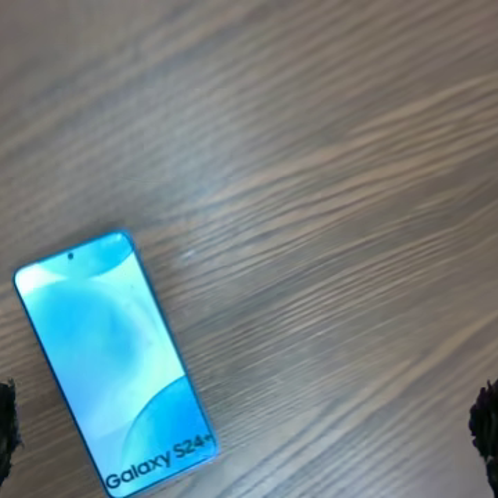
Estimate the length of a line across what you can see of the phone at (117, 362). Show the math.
True span: about 7.2 cm
Endpoints: (59, 388), (171, 340)
Span in the image = sqrt((171 - 59)^2 + (388 - 340)^2) = 122 px
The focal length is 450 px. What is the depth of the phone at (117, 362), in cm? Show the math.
Depth = focal length * true span / span in the image = 450 * 7.2 / 122 = 26.6 cm
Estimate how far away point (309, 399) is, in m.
0.306
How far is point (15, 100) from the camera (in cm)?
27.4
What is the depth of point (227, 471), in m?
0.297
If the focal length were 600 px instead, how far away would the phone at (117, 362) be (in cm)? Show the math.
Depth = focal length * true span / span in the image = 600 * 7.2 / 122 = 35.4 cm
